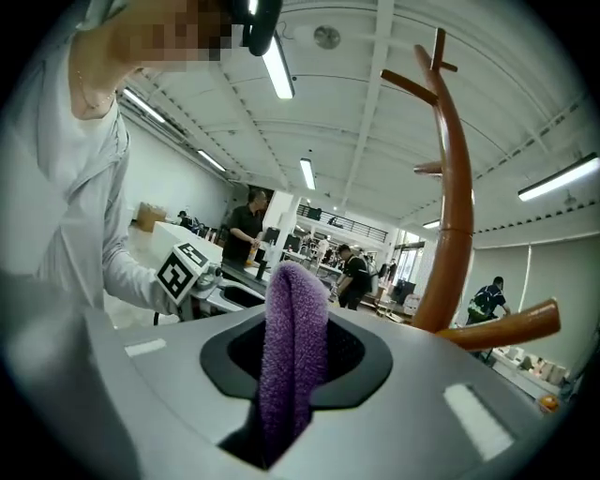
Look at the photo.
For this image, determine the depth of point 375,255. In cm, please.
495.1 centimetres
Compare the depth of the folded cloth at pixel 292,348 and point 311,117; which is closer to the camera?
the folded cloth at pixel 292,348
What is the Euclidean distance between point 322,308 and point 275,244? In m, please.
4.665 metres
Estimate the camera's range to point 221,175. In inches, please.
180.6 inches
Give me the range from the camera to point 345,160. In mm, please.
2348 millimetres
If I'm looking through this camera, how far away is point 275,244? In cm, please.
465.6 centimetres
